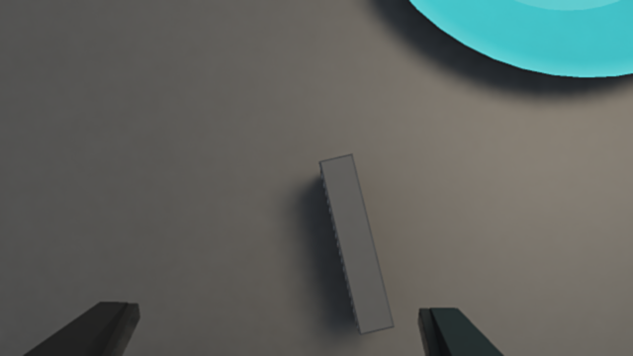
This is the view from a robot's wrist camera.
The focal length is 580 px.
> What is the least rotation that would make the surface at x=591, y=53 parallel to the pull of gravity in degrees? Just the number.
62
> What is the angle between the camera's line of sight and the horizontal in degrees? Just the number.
82
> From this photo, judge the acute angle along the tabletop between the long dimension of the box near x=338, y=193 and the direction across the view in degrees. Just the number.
77
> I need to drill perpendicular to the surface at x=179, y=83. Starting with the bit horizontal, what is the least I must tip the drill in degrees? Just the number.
90
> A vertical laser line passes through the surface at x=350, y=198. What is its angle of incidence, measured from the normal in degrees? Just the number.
0
